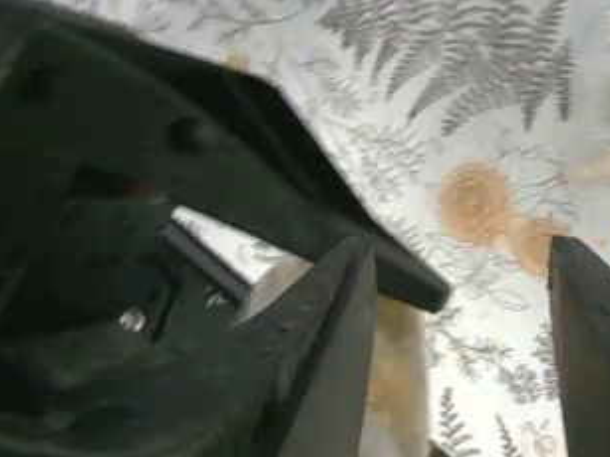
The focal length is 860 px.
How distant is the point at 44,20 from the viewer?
6.04 inches

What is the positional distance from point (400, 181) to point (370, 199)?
0.020 metres

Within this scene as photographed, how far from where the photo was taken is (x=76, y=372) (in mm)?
218

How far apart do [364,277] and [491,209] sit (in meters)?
0.284

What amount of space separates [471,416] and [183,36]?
0.928ft

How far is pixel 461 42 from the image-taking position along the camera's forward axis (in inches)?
16.21

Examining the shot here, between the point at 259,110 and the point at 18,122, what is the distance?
82 millimetres

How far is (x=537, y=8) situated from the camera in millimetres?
384

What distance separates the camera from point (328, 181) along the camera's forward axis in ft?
0.755

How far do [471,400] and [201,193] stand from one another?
10.59 inches

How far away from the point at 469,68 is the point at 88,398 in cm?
26.5

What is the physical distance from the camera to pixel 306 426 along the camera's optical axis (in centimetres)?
9.2

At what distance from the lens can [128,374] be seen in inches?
8.91

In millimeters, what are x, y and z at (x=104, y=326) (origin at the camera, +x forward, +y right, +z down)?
(250, -53, 26)

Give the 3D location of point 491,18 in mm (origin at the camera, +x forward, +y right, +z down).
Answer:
(400, 90, -101)

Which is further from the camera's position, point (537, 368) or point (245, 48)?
point (245, 48)

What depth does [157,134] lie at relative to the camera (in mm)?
176

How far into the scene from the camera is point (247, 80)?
229 mm

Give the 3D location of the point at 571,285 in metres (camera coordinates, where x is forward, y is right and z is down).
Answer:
(0.117, 0.037, 0.008)
